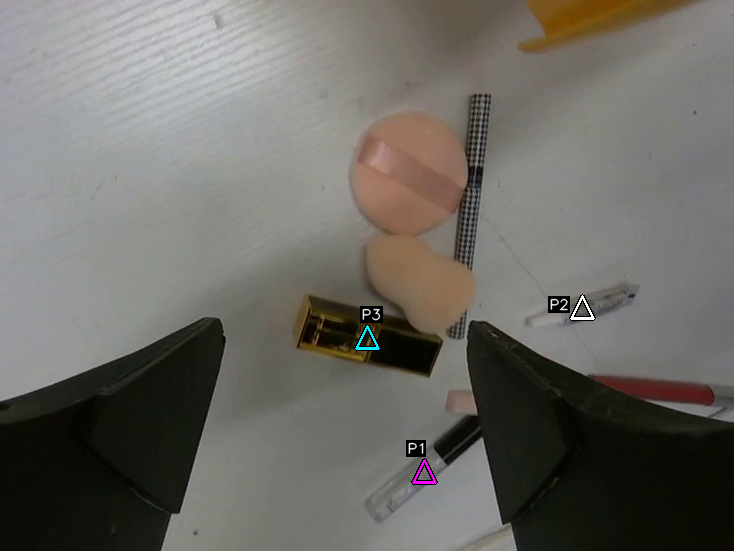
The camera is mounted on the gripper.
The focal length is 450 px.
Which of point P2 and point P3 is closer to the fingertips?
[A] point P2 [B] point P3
B
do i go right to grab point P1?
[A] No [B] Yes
B
